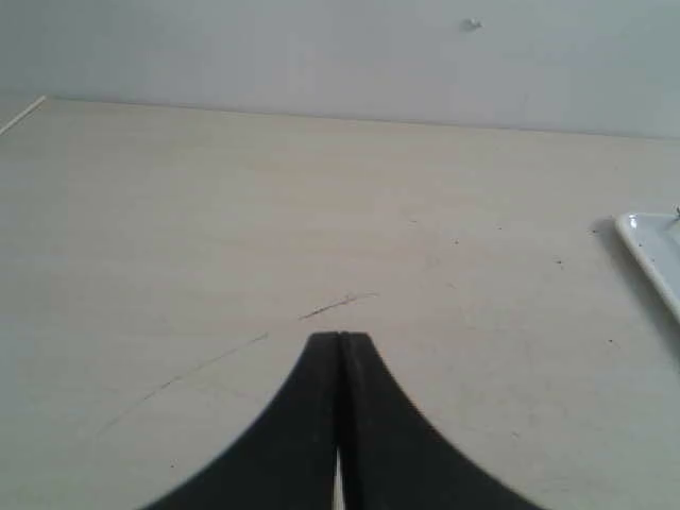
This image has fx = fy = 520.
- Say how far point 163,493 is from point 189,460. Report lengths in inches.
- 0.8 in or so.
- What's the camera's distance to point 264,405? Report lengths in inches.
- That's 12.3 in.
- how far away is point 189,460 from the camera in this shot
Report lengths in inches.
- The camera is 11.1 in from point 189,460.
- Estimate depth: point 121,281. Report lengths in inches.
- Around 15.6 in.
